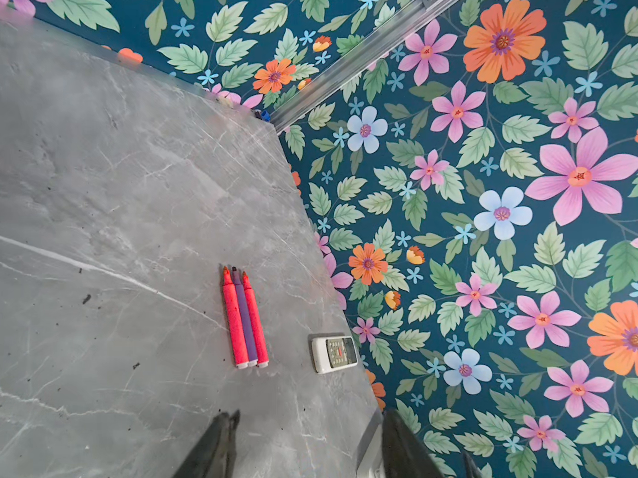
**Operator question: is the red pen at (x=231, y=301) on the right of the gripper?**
No

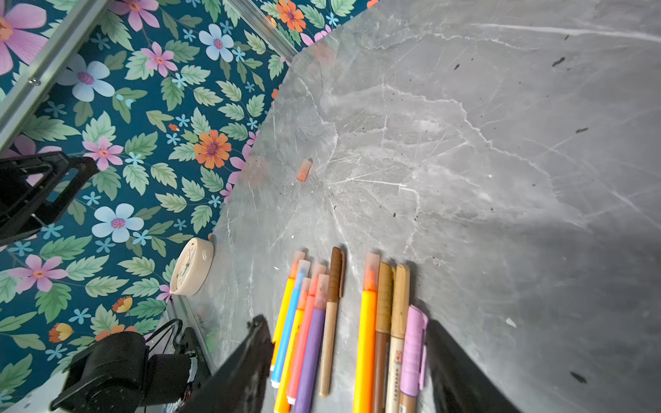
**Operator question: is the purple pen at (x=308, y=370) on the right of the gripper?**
No

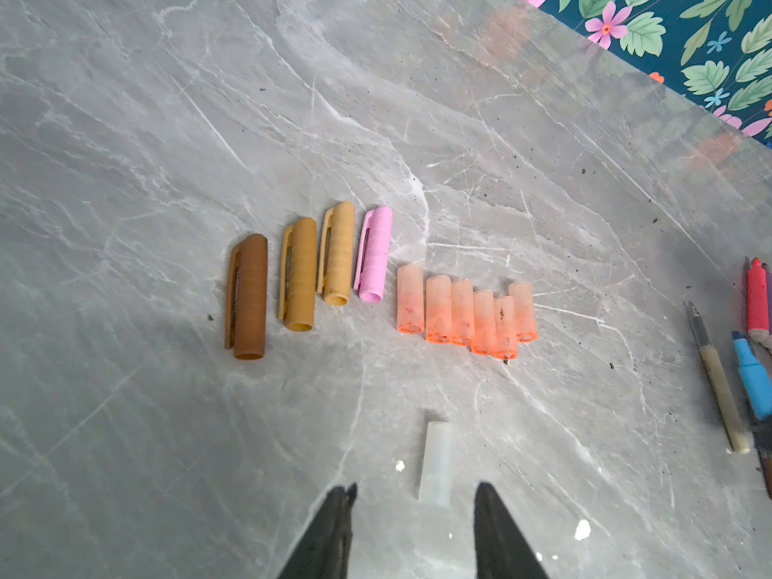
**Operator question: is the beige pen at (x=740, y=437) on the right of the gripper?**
Yes

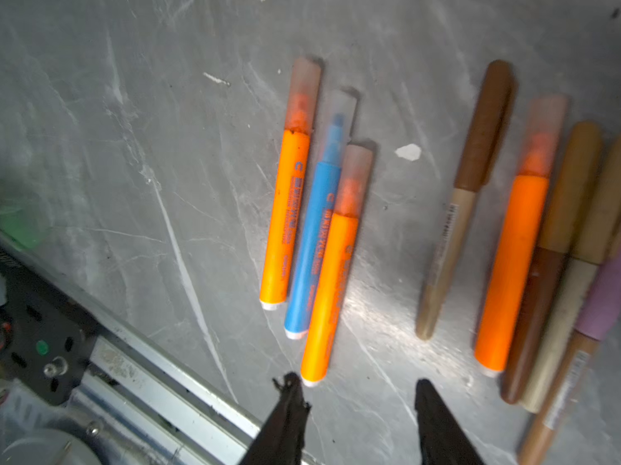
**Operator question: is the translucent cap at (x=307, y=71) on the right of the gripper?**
No

